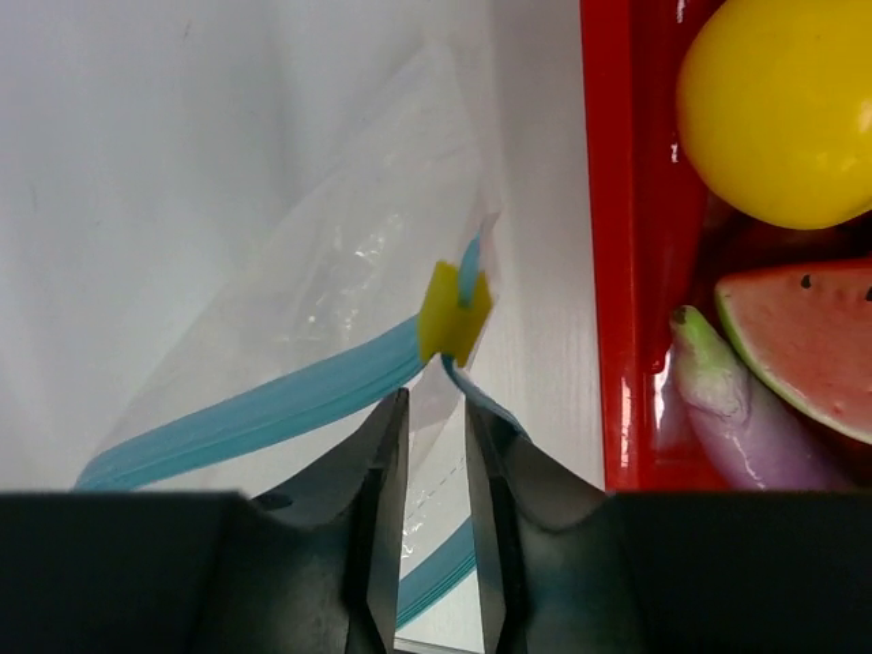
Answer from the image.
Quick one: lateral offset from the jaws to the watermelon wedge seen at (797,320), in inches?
right 4.8
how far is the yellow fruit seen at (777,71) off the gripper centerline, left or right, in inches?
right 3.5
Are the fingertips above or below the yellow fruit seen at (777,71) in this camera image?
below
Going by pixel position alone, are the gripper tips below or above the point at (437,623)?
above
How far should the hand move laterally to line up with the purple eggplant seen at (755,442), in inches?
right 4.7
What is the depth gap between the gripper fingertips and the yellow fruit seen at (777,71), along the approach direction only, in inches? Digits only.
2.3
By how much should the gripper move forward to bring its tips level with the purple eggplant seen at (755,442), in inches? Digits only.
0.6
